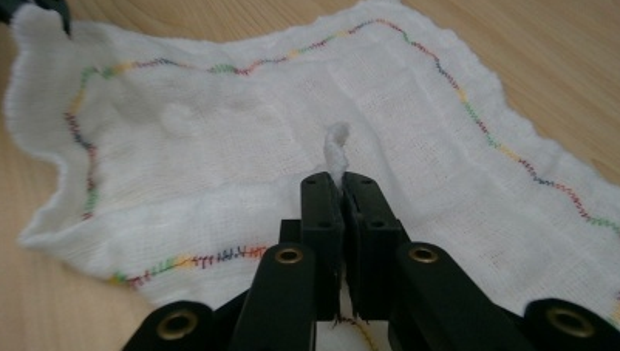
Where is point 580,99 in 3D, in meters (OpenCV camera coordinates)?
(0.180, -0.050, 0.222)

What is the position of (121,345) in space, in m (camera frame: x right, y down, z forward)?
(-0.075, 0.068, 0.133)

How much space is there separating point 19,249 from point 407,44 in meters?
0.254

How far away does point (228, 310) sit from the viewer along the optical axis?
0.204 ft

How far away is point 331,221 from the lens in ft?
0.261

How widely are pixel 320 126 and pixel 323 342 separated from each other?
0.117 m

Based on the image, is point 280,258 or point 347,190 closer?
point 280,258

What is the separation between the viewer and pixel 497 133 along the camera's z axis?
0.200 m

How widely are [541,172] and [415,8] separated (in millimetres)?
160

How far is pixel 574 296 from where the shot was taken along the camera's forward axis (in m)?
0.149

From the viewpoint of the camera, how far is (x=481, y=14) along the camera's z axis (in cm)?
26.8

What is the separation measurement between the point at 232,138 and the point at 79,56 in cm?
8.9

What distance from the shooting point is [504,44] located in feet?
0.818

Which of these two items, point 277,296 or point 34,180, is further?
point 34,180

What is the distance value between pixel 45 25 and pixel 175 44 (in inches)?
2.92

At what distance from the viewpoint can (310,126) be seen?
19.0 cm

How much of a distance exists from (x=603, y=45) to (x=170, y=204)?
323 mm

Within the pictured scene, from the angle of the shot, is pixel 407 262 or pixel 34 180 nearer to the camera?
pixel 407 262

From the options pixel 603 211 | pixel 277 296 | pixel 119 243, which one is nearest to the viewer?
pixel 277 296

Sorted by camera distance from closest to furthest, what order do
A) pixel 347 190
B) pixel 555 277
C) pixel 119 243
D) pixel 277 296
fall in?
1. pixel 277 296
2. pixel 347 190
3. pixel 119 243
4. pixel 555 277

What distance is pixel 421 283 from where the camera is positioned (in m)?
0.061

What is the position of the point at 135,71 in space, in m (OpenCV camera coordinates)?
(-0.095, -0.056, 0.181)

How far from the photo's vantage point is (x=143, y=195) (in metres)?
0.154
